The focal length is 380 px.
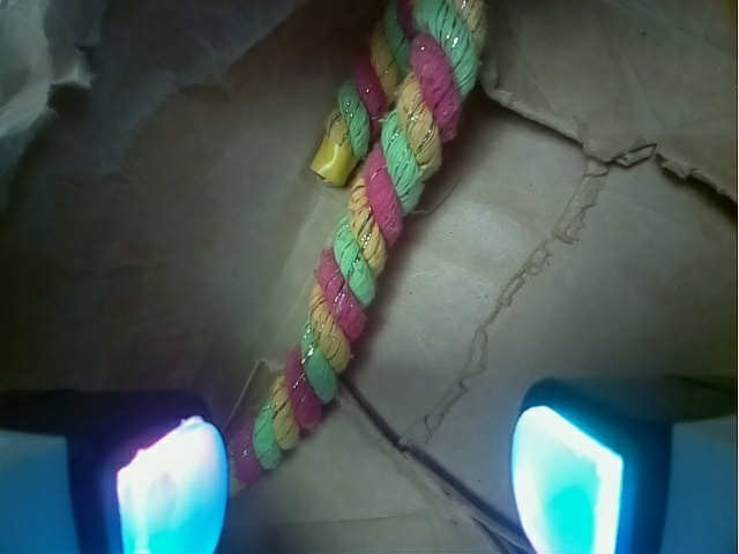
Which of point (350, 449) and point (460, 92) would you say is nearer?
point (460, 92)

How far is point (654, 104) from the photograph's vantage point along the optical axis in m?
0.100

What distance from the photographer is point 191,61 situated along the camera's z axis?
90 mm

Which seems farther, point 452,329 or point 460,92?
point 452,329

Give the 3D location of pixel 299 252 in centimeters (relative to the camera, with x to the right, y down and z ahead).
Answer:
(-1.8, -1.1, 13.4)

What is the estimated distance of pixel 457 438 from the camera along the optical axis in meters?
0.110

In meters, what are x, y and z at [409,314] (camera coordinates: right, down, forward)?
(0.018, 0.010, 0.119)

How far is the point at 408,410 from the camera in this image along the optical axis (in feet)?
0.382

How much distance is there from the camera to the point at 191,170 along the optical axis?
105mm

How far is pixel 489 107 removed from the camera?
117 millimetres

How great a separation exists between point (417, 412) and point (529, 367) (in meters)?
0.035

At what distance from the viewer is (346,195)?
0.428 feet

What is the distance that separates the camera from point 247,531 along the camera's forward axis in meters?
0.130

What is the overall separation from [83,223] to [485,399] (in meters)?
0.117

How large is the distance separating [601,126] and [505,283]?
53 mm

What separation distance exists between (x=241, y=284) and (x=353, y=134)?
0.063m

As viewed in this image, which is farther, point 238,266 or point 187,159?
point 238,266

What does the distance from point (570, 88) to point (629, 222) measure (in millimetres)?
44

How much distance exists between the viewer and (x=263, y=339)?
13.4cm

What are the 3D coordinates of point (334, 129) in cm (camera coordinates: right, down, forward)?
(-0.6, -5.1, 12.5)

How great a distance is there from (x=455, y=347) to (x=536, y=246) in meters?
0.038
